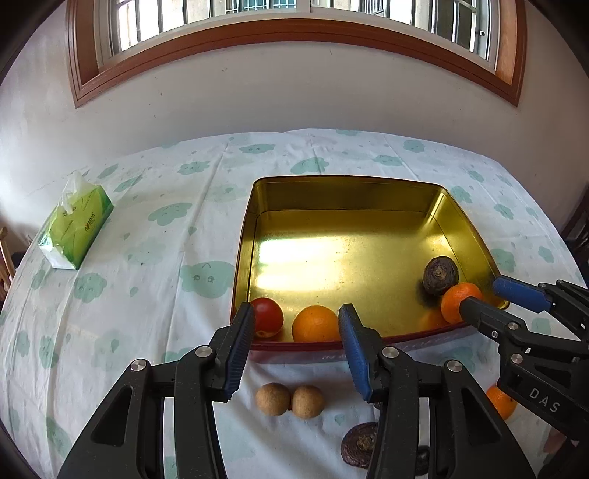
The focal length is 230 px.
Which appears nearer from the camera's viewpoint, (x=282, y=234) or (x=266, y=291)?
(x=266, y=291)

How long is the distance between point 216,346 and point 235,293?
0.066 meters

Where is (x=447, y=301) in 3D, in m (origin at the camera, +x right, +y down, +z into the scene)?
(0.133, 0.046, 0.164)

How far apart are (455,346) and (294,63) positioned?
63.0 cm

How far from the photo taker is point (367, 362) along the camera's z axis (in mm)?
72

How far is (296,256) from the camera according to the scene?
0.748 ft

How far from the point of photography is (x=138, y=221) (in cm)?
26.9

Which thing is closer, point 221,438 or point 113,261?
point 221,438

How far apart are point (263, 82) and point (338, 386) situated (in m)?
0.623

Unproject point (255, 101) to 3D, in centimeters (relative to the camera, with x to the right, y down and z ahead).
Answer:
(-10.6, -38.6, 49.5)

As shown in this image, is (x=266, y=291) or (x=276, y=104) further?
(x=276, y=104)

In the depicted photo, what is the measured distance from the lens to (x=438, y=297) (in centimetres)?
19.3

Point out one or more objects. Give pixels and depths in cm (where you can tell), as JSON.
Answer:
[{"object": "counter", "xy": [147, 258], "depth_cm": 22.6}, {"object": "orange", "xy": [316, 323], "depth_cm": 14.8}, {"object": "red tomato", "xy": [268, 316], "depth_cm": 16.0}, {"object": "gold tray", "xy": [346, 182], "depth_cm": 24.1}, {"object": "dark wrinkled fruit", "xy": [359, 444]}]

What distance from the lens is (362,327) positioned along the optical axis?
0.093 m

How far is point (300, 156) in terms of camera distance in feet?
1.205

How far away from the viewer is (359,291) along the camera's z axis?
202mm

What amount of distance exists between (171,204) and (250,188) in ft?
0.394

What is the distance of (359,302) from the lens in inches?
7.65
